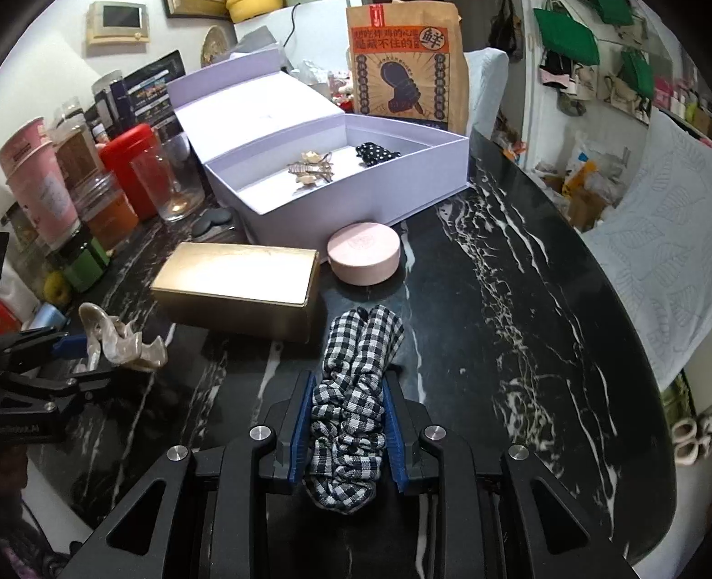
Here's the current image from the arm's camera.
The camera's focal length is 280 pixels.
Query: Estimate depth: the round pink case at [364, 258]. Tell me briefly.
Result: About 7.0 inches.
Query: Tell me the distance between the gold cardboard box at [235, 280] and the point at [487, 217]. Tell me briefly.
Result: 8.6 inches
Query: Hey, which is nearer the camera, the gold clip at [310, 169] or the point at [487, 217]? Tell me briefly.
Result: Going with the point at [487, 217].
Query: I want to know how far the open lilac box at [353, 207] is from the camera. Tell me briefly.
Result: Looks like 7.9 inches.
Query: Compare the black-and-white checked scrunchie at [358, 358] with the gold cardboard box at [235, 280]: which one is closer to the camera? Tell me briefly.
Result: the black-and-white checked scrunchie
